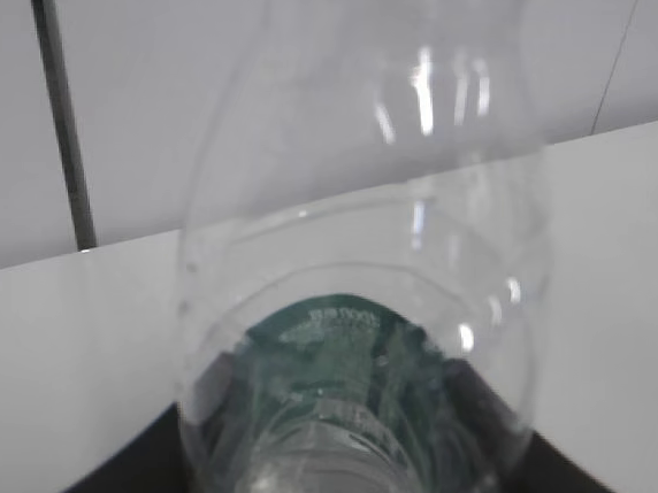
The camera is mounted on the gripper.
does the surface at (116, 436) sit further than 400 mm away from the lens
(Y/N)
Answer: N
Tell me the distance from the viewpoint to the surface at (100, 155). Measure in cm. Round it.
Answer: 27 cm
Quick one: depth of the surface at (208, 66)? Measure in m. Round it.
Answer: 0.28 m
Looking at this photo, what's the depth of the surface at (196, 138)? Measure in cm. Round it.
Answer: 29 cm
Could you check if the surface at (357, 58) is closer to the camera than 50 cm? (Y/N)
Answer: Y
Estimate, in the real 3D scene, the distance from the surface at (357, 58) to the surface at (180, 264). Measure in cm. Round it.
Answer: 15 cm
